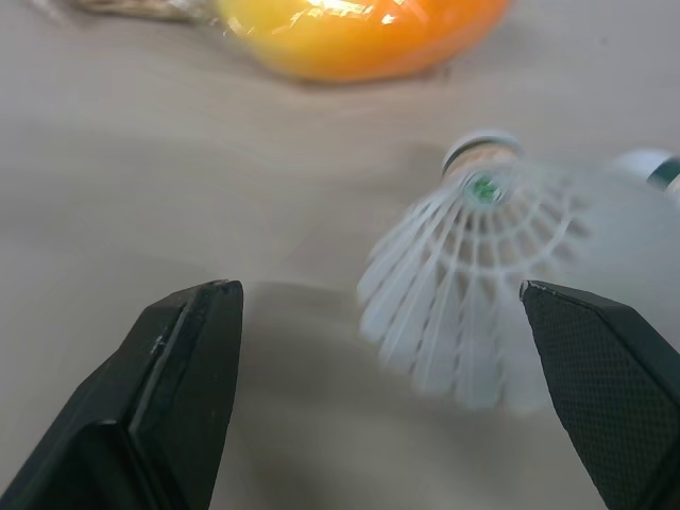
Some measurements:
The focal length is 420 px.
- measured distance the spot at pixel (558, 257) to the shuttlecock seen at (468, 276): 2.6 cm
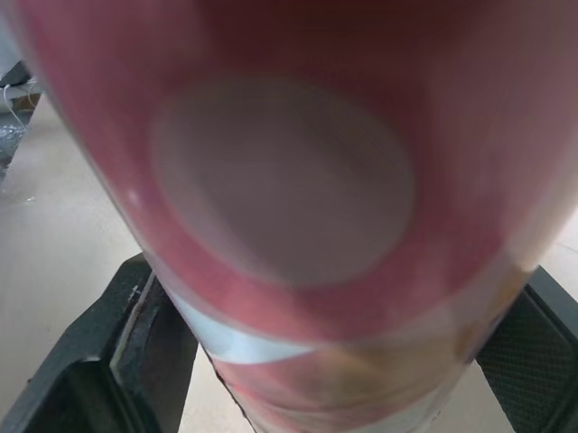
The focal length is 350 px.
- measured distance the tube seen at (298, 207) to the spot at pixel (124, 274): 5.0 cm
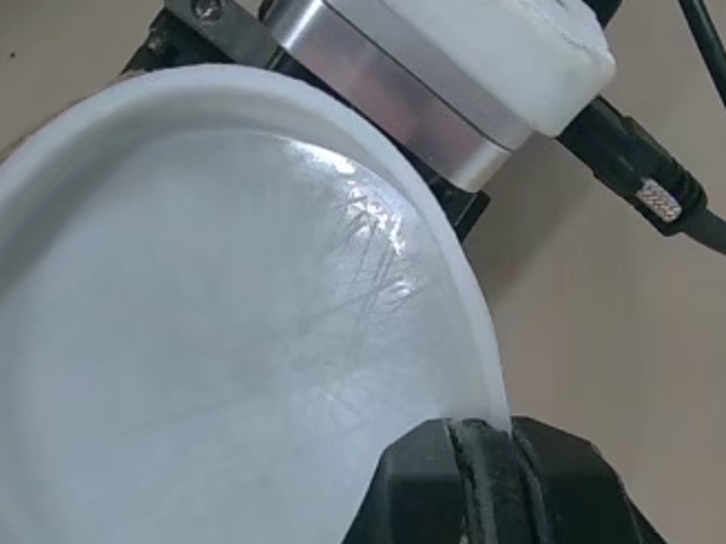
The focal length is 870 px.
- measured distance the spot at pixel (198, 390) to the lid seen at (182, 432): 0.5 cm
